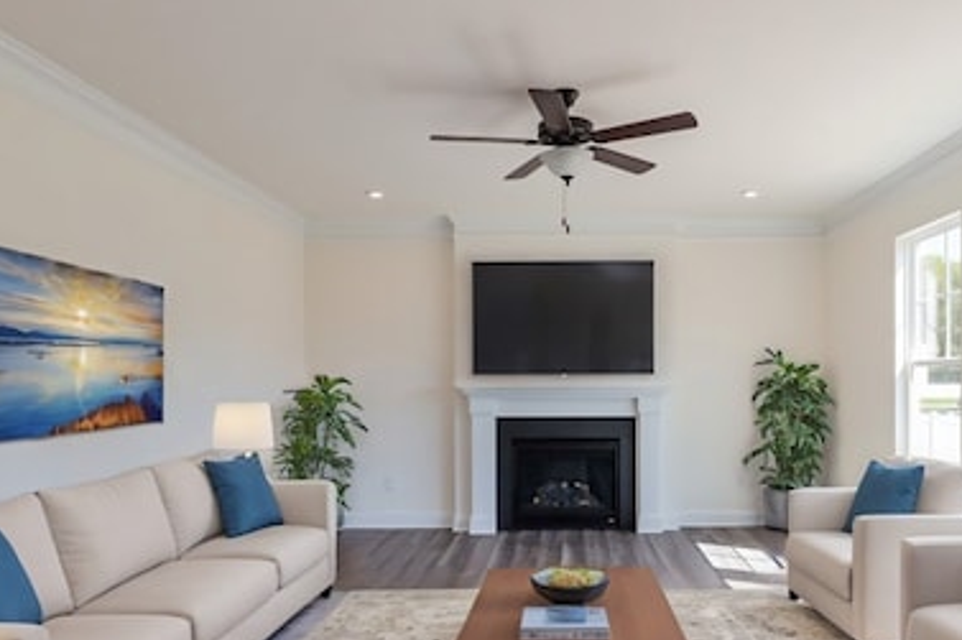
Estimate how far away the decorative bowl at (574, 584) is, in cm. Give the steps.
Endpoints: (530, 581), (609, 581)
Real span: about 33.4 cm
Apparent span = 609 - 530 = 79 px
Focal length: about 810 px
Distance = focal length * real span / apparent span = 810 * 33.4 / 79 = 342.5 cm
